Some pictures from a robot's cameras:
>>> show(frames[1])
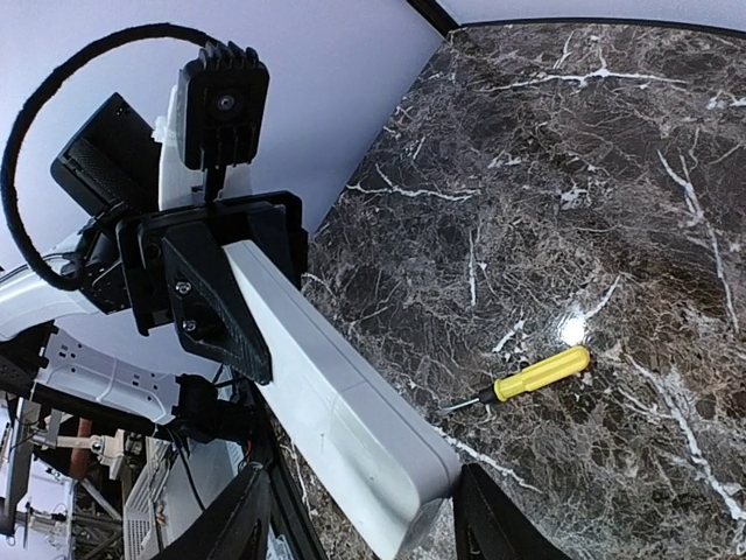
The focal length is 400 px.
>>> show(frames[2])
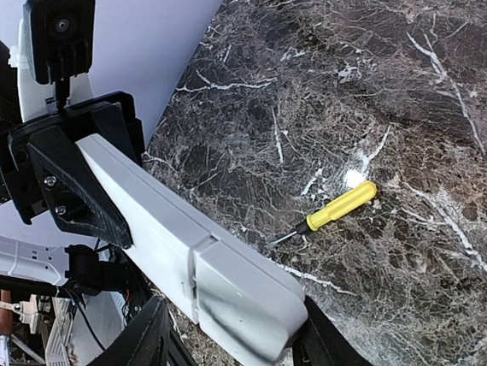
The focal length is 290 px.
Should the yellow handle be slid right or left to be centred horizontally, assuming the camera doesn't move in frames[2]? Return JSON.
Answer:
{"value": "left"}
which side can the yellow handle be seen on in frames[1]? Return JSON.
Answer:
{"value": "right"}
